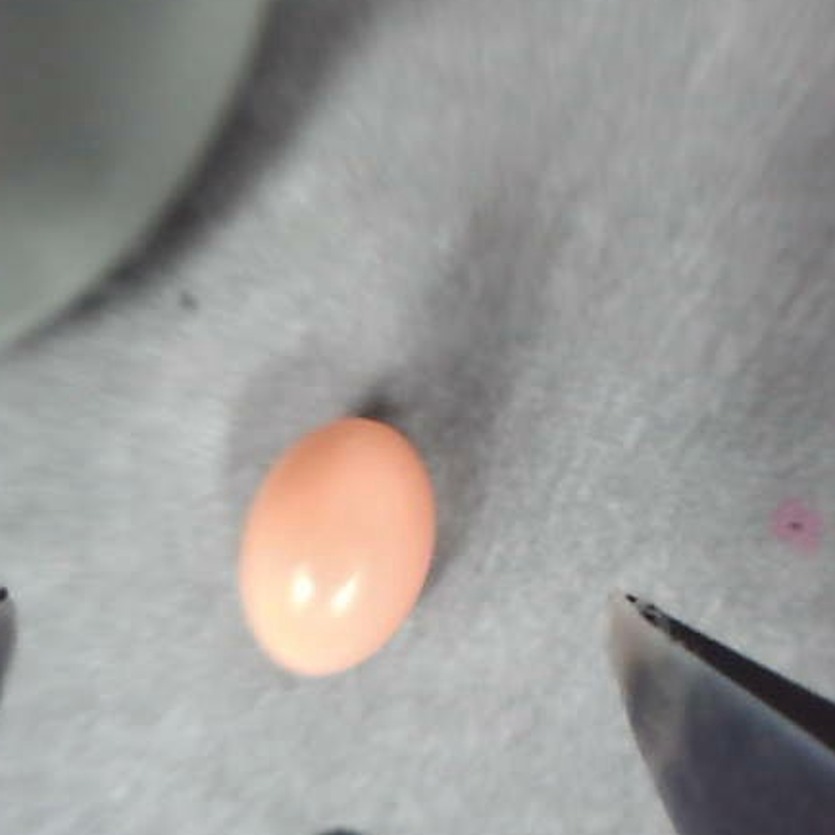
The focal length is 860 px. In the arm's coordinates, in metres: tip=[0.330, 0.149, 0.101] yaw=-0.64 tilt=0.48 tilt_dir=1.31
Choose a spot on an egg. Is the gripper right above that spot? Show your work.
Egg: at (339, 533)
Where the gripper would land: (375, 583)
Error right in the image ≈ -0.008 m
Error up in the image ≈ 0.010 m
Image right, in the arm's axes = (cos(yaw), sin(yaw)) = (cos(-0.64), sin(-0.64)) = (0.802, -0.597)
Image up, in the arm's axes = (-sin(yaw), cos(yaw)) = (0.597, 0.802)
Move = error right · image right + error up · image up = -0.008 · (0.802, -0.597) + 0.010 · (0.597, 0.802) = (0.000, 0.013) m
New position = tip + move = (0.330, 0.149) + (0.000, 0.013) = (0.330, 0.162) m
Length of the move = √(0.000² + 0.013²) = 0.013 m
Lined up (within 0.02 m)? 0.013 < 0.02, so yes
